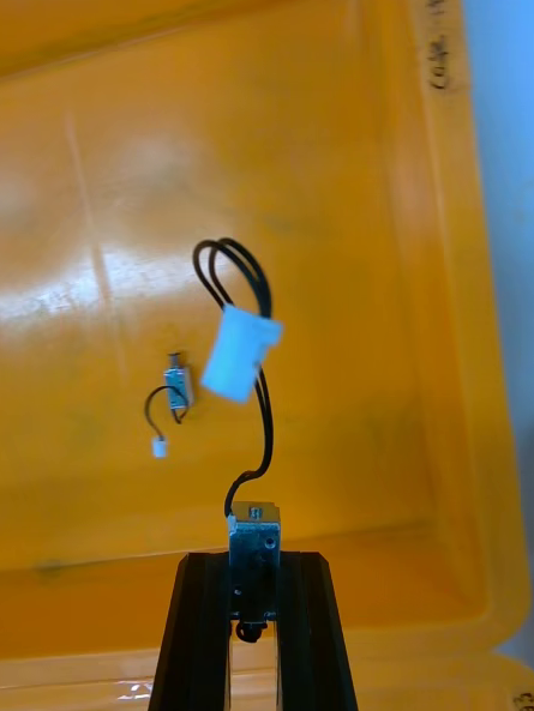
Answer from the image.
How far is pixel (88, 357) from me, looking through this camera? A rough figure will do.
about 25 cm

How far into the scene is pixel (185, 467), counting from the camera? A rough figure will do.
about 26 cm

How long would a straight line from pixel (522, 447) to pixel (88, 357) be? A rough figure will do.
about 23 cm

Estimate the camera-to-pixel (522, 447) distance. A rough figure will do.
about 24 cm

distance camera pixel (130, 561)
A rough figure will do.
about 28 cm

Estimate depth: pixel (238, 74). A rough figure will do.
about 22 cm

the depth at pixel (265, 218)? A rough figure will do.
about 23 cm

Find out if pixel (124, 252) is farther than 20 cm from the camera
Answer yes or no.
yes

